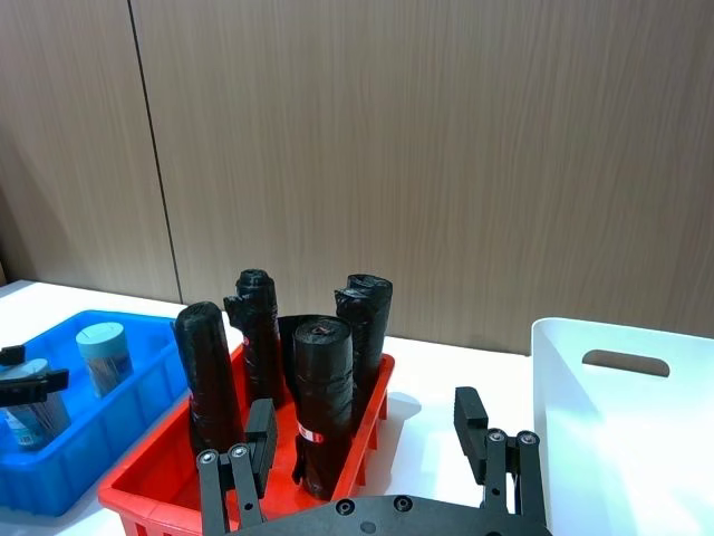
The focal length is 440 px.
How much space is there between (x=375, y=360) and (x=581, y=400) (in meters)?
0.231

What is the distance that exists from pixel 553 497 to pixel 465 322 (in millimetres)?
262

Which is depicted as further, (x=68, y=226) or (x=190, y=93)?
(x=68, y=226)

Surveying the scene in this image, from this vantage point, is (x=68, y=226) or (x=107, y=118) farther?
(x=68, y=226)

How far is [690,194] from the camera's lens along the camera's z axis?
0.470 m

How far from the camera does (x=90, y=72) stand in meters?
0.648

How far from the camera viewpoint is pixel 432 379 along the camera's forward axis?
1.824 ft

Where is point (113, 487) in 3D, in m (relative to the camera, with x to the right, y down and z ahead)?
(-0.175, 0.159, 0.316)

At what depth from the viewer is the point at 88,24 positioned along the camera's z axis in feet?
2.032

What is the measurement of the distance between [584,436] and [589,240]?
22.3 centimetres

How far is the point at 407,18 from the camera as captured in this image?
1.629 feet

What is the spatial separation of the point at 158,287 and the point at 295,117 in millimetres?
396

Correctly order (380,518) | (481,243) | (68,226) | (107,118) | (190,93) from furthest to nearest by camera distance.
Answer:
(68,226), (107,118), (190,93), (481,243), (380,518)

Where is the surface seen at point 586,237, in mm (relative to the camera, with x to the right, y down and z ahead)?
(276, -37, 521)

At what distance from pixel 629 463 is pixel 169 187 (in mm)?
691

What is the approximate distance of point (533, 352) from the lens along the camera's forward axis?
0.409m

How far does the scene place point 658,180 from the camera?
475mm

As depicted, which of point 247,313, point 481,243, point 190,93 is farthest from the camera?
point 190,93

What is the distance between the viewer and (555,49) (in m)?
0.461

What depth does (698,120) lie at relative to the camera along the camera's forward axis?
0.443 metres

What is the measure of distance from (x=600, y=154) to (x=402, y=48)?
255mm

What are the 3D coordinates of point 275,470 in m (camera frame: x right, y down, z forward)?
(-0.076, 0.193, 0.419)

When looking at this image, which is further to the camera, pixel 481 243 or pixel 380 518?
pixel 481 243
